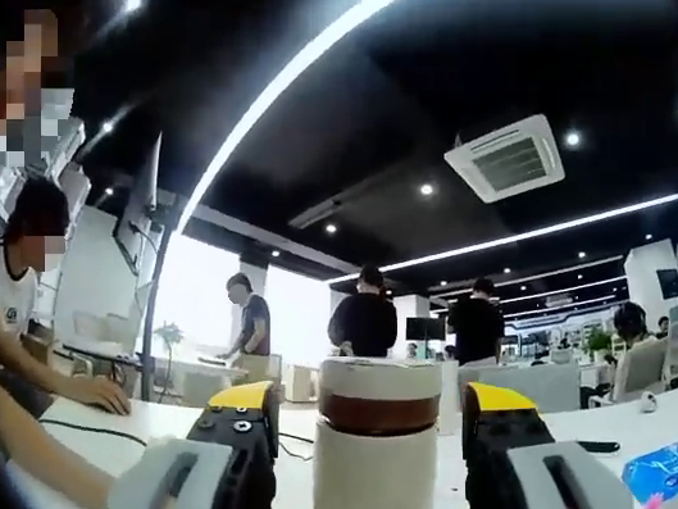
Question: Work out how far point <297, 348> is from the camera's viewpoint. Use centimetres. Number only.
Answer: 490.5

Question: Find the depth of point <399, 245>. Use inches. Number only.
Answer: 172.1

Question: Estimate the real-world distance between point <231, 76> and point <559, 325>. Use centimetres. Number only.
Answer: 698.7

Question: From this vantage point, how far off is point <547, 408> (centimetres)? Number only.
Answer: 69.6

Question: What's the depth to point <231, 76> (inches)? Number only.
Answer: 71.3

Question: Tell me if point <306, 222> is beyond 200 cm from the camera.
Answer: Yes

